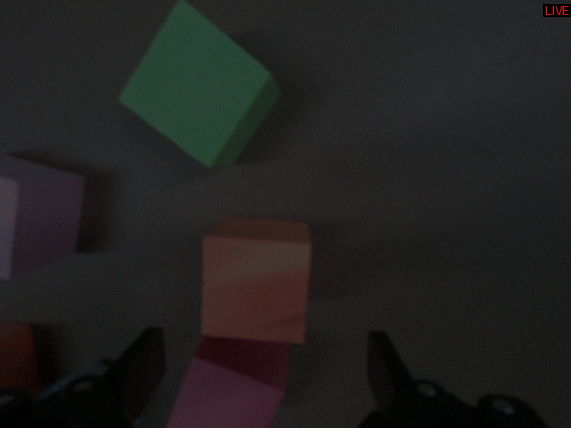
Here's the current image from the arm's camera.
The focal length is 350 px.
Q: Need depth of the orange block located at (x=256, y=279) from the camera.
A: 19 centimeters
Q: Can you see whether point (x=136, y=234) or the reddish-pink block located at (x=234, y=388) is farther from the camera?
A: Point (x=136, y=234)
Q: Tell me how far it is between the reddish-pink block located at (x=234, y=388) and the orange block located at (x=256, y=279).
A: 7 centimeters
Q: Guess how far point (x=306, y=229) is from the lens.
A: 22 centimeters
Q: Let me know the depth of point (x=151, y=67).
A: 18 centimeters
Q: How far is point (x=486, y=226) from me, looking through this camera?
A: 24 centimeters
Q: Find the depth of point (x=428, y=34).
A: 22 centimeters
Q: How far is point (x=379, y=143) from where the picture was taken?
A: 24 centimeters
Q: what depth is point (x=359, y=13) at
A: 22 centimeters
